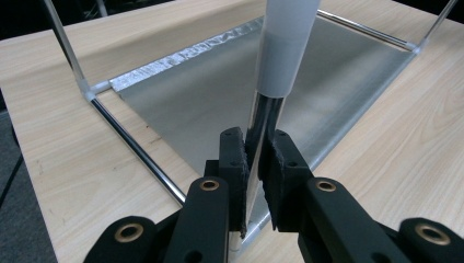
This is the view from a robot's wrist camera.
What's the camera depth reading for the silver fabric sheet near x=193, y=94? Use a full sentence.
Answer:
The camera is separated from the silver fabric sheet near x=193, y=94 by 32.3cm.
